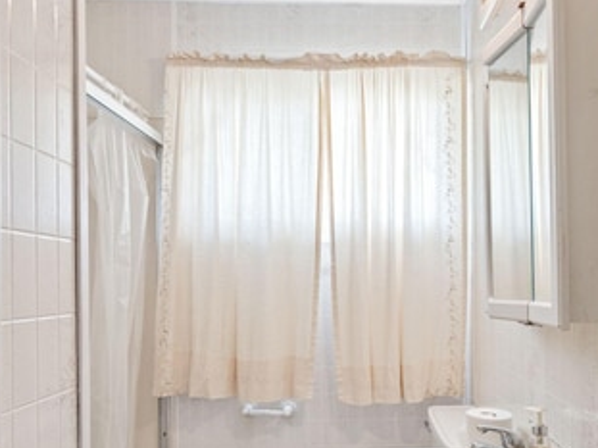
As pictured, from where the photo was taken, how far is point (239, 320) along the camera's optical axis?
8.17ft

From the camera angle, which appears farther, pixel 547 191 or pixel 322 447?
pixel 322 447

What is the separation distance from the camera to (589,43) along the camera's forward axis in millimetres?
1149

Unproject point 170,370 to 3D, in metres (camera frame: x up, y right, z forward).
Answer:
(-0.60, -0.51, 2.50)

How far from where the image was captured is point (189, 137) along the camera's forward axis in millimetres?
2586

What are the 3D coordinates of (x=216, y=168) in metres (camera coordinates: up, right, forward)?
(0.22, -0.32, 2.57)

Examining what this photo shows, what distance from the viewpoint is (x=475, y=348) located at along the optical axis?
7.77ft

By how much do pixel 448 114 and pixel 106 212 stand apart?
1384 millimetres

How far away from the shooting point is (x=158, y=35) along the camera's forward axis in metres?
2.73

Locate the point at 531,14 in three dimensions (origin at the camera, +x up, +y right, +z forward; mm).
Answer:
(450, 507, 1305)

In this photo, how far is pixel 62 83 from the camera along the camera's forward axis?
120 centimetres

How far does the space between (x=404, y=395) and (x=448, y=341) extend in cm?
29

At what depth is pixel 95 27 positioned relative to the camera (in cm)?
275

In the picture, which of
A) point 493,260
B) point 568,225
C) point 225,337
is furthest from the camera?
point 225,337

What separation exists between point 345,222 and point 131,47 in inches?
45.9

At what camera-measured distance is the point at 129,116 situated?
231cm

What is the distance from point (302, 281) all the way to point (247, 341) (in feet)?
1.09

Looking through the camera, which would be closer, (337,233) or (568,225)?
(568,225)

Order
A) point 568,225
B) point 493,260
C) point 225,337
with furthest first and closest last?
point 225,337, point 493,260, point 568,225

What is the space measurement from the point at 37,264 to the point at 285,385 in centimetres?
157

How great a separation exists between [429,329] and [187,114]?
1.33 m

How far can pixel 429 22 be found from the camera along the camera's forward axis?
8.73 feet

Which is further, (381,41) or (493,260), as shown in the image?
(381,41)
